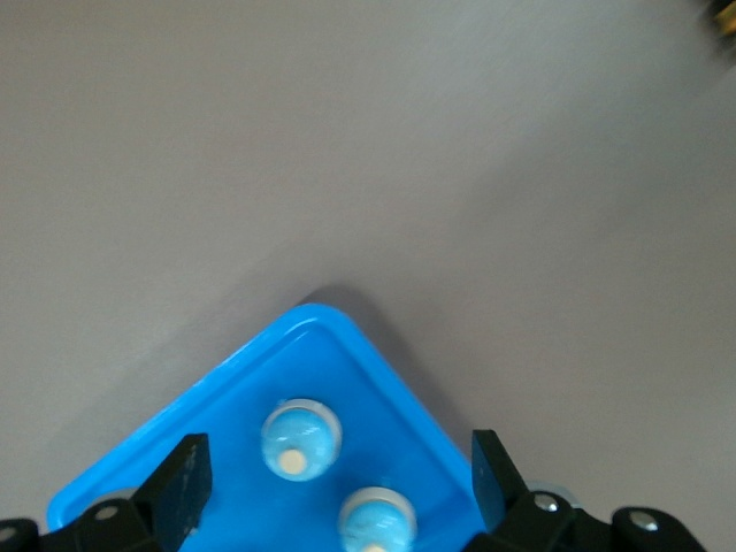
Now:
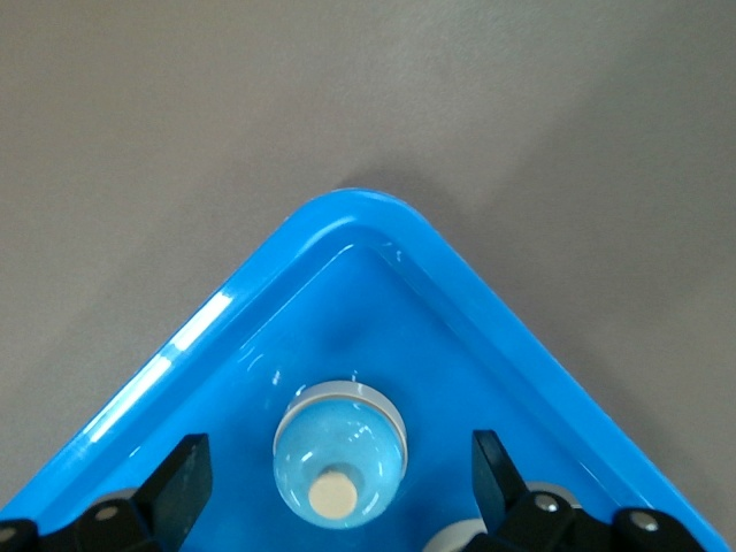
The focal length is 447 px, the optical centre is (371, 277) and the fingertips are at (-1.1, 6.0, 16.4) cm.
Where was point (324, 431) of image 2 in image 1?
[290, 427]
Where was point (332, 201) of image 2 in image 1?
[306, 309]
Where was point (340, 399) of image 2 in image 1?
[302, 410]
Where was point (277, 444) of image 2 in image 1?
[265, 430]
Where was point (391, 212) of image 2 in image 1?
[336, 320]
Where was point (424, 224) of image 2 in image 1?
[352, 328]
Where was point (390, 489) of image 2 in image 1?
[325, 462]
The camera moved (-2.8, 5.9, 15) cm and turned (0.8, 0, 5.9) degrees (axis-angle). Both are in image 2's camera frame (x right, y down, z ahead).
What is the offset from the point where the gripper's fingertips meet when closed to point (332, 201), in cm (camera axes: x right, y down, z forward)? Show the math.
In image 1: (306, 309)
Lens distortion: small
Corrected for the turn = (306, 309) rotated by (-0.8, 0, -5.9) degrees = (310, 322)
Shift in y = 322 - 201 = 121 px
Pixels from centre = 322 - 277 = 45 px
Depth = (focal length * move down - pixels from centre * move ahead) / shift = (447 * 5.9 - 45 * 15) / 121 = (2637.3 - 675) / 121 = 1962.3 / 121 = 16.2 cm
Right of the camera = (x - centre x) * depth / focal length = (332 - 371) * 16.2 / 447 = -1.4 cm
Down from the camera = (y - centre y) * depth / focal length = (201 - 277) * 16.2 / 447 = -2.8 cm
From the fingertips = (right, down, depth) - fingertips = (-1.4, -2.8, 16.2) - (-1.1, 6.0, 16.4) = (-0.3, -8.8, -0.2) cm
Between the fingers? no
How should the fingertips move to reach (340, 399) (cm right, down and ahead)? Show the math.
In image 1: (302, 410)
Lens distortion: small
Corrected for the turn = (302, 410) rotated by (-0.8, 0, -5.9) degrees = (316, 423)
Shift in x = 316 - 340 = -24 px
Pixels from centre = 316 - 371 = -55 px
Depth = (focal length * move right - pixels from centre * move ahead) / shift = (447 * (-2.8) - (-55) * 15) / (-24) = (-1251.6 - (-825)) / (-24) = -426.6 / (-24) = 17.8 cm
Right of the camera = (x - centre x) * depth / focal length = (340 - 371) * 17.8 / 447 = -1.2 cm
Down from the camera = (y - centre y) * depth / focal length = (399 - 277) * 17.8 / 447 = 4.9 cm
From the fingertips = (right, down, depth) - fingertips = (-1.2, 4.9, 17.8) - (-1.1, 6.0, 16.4) = (-0.1, -1.1, 1.4) cm
Between the fingers? maybe
